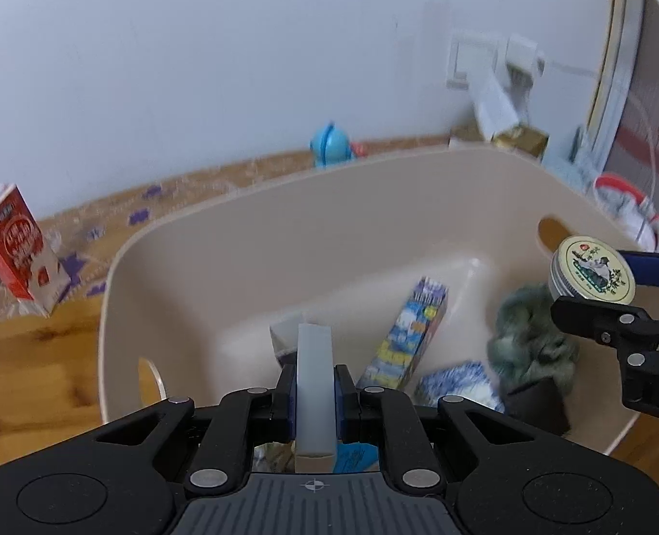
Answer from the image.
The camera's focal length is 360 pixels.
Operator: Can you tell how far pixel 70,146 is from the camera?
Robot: ~0.37 meters
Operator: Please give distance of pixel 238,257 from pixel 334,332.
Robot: ~0.09 meters
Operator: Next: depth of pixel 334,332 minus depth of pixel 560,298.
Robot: ~0.11 meters
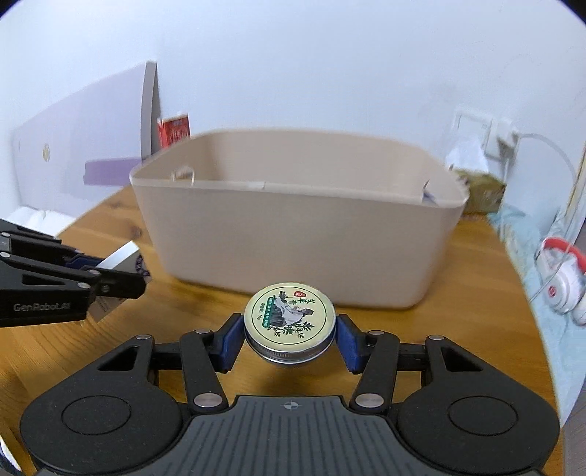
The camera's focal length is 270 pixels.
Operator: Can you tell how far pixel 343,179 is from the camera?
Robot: ~0.36 meters
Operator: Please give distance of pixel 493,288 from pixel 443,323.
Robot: ~0.11 meters
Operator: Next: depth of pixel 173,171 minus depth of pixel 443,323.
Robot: ~0.06 meters
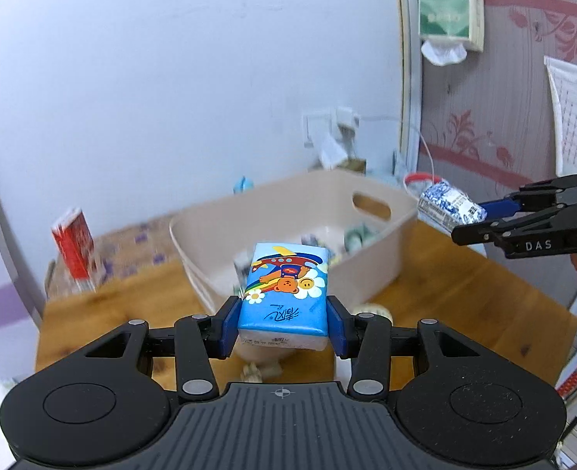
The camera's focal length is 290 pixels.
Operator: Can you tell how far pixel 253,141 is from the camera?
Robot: ~0.67 meters
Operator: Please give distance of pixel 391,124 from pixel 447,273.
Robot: ~0.63 meters
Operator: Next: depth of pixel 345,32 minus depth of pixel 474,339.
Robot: ~0.34 meters
